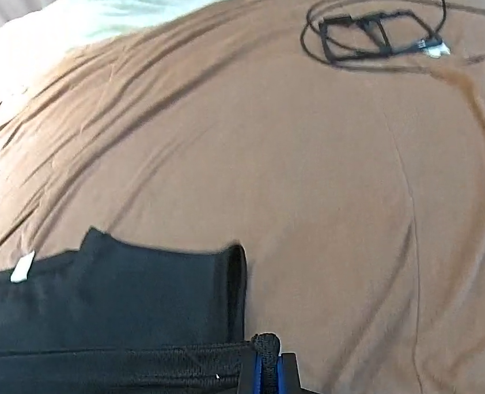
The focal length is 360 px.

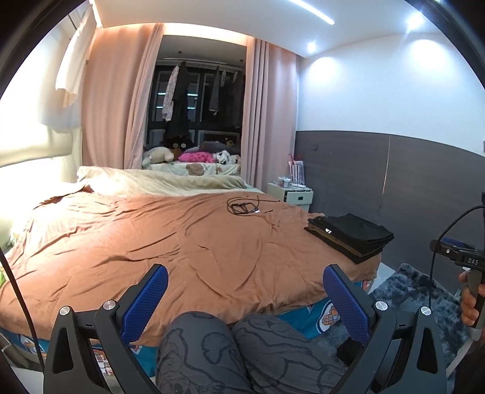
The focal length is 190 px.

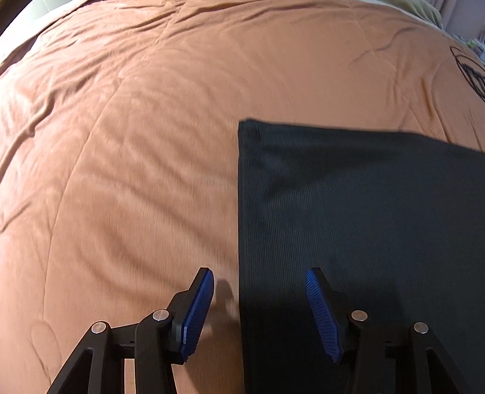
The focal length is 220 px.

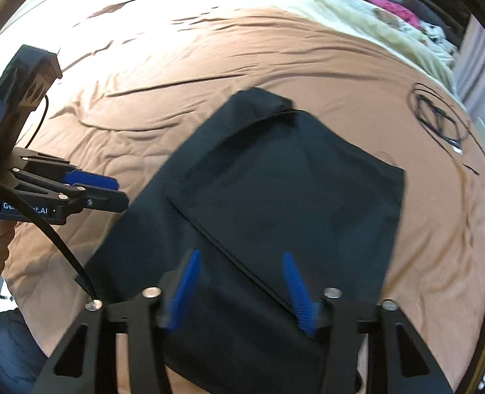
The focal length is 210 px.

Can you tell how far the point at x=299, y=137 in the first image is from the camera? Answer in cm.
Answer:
About 32.8 centimeters
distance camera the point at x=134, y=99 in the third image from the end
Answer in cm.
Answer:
About 128.3 centimeters
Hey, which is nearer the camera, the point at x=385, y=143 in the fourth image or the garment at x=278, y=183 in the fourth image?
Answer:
The garment at x=278, y=183 in the fourth image
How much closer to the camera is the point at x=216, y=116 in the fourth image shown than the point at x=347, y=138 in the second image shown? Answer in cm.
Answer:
128.6 centimeters
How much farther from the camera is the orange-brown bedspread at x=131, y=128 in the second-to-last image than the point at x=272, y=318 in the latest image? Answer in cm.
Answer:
3.6 centimeters
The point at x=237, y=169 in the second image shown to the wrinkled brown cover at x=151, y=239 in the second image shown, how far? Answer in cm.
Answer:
About 155.0 centimeters
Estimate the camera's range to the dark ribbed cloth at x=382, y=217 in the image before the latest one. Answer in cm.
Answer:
About 13.1 centimeters
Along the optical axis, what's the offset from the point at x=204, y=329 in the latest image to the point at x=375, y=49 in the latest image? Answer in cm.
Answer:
About 28.4 centimeters
